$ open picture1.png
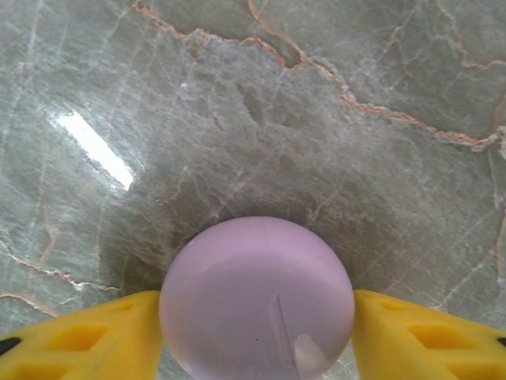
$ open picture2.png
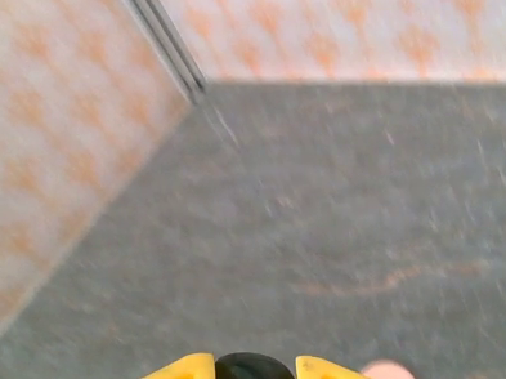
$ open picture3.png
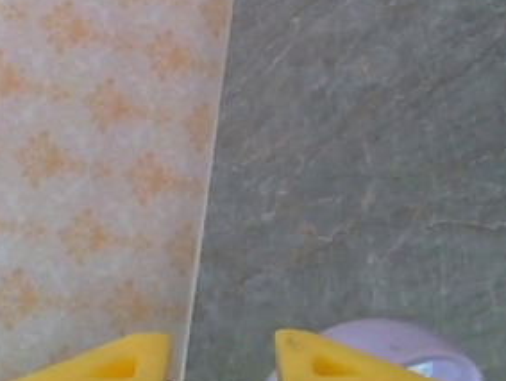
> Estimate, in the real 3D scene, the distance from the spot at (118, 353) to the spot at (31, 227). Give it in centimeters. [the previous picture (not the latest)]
30.9
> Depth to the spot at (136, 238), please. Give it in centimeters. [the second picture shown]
65.9
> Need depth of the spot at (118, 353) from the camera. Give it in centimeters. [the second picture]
53.4
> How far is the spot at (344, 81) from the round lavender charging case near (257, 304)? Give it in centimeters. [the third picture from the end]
5.6
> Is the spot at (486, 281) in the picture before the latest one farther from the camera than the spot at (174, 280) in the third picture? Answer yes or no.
No
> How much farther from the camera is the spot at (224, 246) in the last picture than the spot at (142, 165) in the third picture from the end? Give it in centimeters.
61.2
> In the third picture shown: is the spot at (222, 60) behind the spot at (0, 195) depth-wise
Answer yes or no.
Yes
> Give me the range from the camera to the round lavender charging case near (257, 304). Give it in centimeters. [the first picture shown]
7.0
